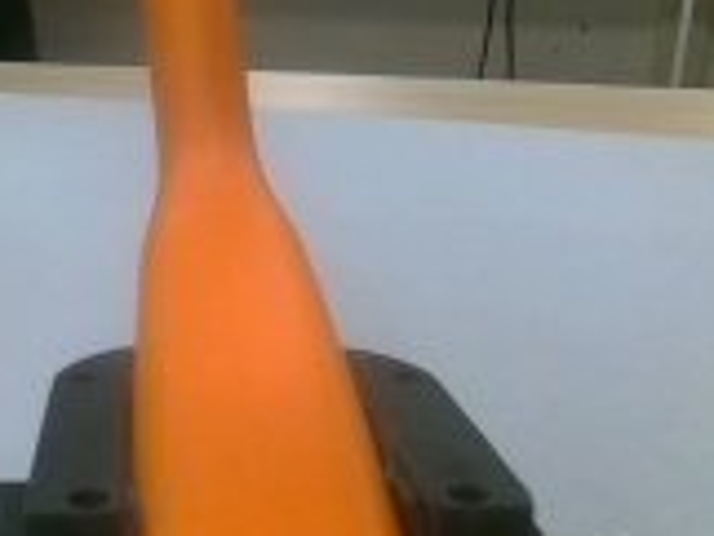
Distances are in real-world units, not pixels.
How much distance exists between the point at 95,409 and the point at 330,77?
442 millimetres

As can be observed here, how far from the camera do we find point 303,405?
93 millimetres

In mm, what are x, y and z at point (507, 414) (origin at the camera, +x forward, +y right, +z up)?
(248, 36, -37)

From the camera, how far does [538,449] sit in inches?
9.33

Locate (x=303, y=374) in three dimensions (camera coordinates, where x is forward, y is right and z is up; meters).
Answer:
(0.097, -0.006, -0.011)

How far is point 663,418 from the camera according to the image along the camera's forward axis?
246 millimetres

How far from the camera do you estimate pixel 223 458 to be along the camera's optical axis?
86 millimetres

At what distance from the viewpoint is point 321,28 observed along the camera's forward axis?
1542 mm

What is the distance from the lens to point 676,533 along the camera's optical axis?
0.700 ft

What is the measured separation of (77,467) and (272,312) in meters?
0.03

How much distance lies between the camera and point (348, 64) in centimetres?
155.7

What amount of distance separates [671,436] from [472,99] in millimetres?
266

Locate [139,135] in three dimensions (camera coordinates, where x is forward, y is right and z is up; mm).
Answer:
(421, -96, 59)

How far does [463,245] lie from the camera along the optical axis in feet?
1.06

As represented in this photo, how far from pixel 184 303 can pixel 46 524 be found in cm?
4.2

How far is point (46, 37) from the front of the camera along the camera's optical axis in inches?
66.37
